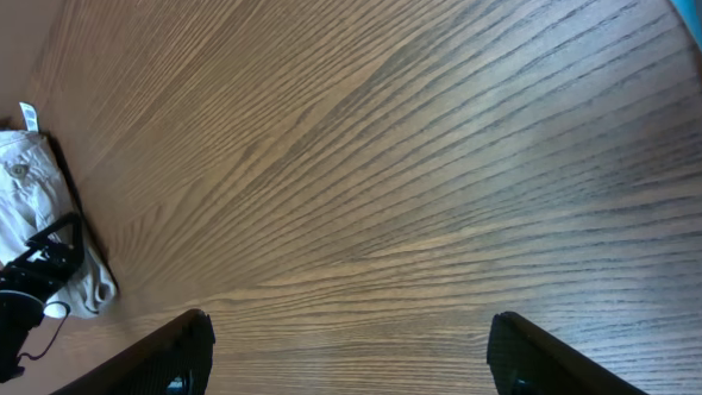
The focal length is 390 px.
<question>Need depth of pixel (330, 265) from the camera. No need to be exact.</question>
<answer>roughly 0.32 metres</answer>
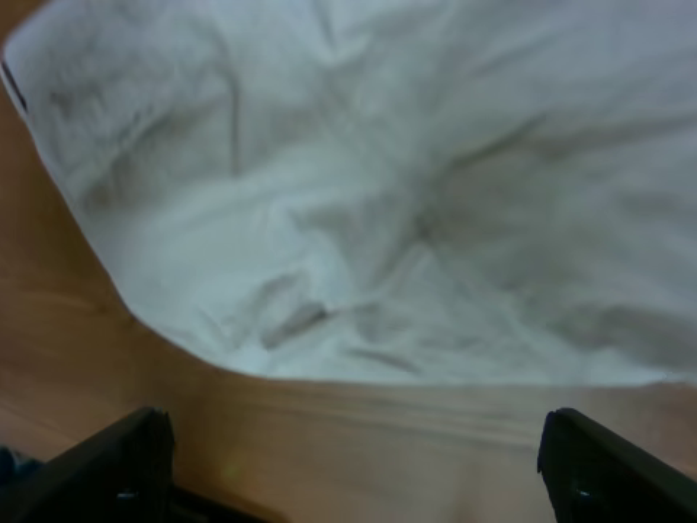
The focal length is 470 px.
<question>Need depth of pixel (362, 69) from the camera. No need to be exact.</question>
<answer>roughly 0.27 metres</answer>
